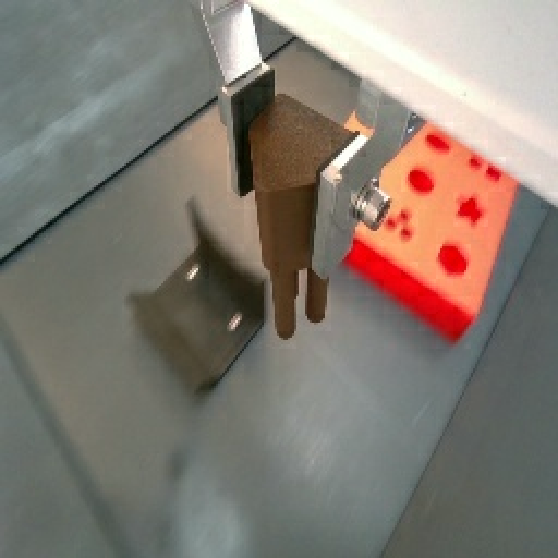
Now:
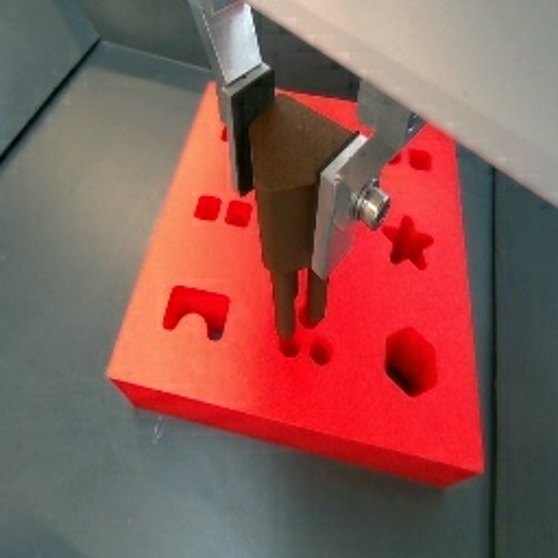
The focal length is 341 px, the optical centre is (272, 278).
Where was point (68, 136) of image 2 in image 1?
[278, 81]
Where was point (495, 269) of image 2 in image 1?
[526, 262]
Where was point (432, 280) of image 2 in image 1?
[478, 232]
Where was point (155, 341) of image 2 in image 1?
hidden
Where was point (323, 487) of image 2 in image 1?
[386, 310]
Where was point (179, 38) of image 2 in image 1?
hidden
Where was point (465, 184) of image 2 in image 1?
[525, 209]
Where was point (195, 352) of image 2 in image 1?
hidden
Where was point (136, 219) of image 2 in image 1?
hidden
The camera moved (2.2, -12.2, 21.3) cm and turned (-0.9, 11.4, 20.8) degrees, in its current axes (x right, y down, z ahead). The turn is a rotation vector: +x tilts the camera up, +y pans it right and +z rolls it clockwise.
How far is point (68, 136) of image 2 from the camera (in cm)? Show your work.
Match in image 1: (278, 81)
Lens distortion: small, but non-square pixels can throw off triangulation
Depth by eye: about 37.3 cm
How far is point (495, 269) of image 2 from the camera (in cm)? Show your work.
Match in image 1: (526, 262)
Lens distortion: small
With the camera's turn undone = (526, 262) rotated by (0.9, -11.4, -20.8) degrees = (415, 190)
Disparity in x = 415 - 495 = -80 px
Pixels from centre = 415 - 272 = 143 px
Depth = (focal length * move right - pixels from centre * move ahead) / disparity = (341 * 2.2 - 143 * 21.3) / (-80) = (750.2 - 3045.9) / (-80) = -2295.7 / (-80) = 28.7 cm
